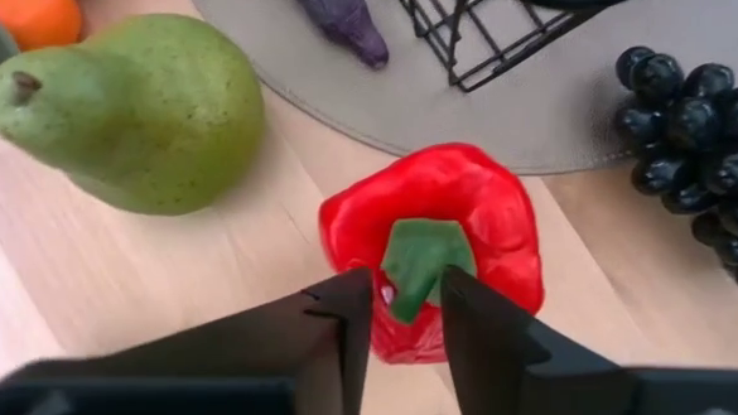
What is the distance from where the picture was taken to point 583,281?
7.75 inches

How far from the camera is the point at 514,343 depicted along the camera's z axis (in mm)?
65

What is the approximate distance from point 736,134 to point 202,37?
0.207 m

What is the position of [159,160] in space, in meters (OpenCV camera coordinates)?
(-0.074, -0.016, 0.144)

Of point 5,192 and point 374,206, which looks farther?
point 5,192

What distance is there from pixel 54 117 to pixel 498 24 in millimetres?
187

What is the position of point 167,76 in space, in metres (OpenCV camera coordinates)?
(-0.068, -0.045, 0.139)

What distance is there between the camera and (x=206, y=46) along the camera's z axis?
152mm

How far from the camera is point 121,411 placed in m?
0.035

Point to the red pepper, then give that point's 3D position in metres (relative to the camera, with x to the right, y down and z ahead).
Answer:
(434,244), at (0.019, 0.010, 0.116)

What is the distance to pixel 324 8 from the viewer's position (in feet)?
0.613

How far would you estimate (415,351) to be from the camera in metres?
0.124

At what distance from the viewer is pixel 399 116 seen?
20.0 centimetres

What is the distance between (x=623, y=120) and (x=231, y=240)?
0.186 m

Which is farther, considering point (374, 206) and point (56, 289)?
point (56, 289)

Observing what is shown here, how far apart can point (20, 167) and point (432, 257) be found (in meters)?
0.214

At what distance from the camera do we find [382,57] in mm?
195
